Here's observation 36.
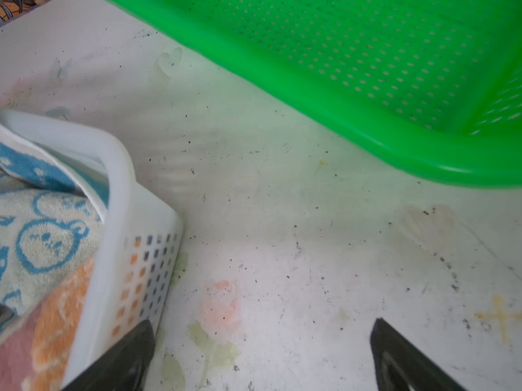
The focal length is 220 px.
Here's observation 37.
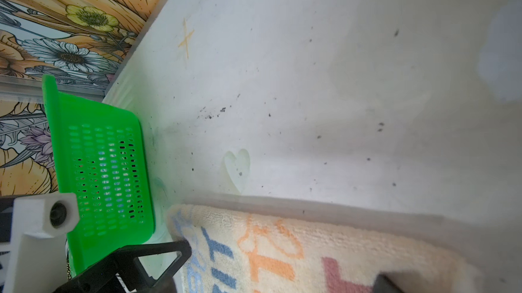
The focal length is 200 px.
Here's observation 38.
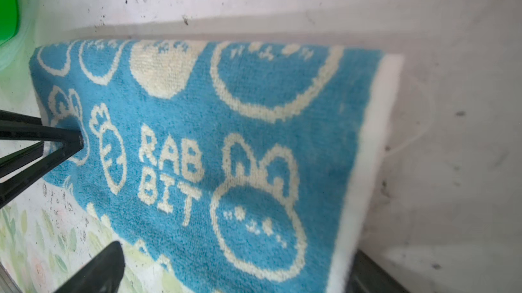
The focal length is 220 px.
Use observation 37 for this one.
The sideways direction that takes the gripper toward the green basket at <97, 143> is left.
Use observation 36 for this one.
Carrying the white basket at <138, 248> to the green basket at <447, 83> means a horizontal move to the right in the frame.
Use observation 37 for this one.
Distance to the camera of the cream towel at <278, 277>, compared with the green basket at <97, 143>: closer.
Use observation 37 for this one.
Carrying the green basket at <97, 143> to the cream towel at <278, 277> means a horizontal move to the right in the frame.
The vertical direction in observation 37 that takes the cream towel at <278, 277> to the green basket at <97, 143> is up.
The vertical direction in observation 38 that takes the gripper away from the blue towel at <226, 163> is down.
